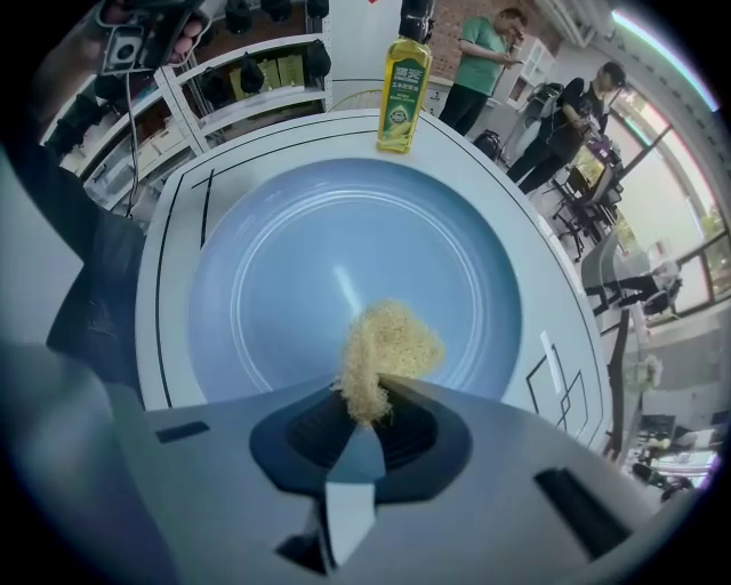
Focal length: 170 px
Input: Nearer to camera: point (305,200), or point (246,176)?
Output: Point (305,200), it seems.
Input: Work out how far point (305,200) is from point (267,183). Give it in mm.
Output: Roughly 40 mm.
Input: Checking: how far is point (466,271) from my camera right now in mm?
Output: 139 mm from the camera.
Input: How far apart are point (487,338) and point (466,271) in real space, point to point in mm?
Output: It comes to 60 mm.
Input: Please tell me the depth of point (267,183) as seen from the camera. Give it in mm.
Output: Its depth is about 134 mm.
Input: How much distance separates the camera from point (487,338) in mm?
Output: It's about 113 mm away.
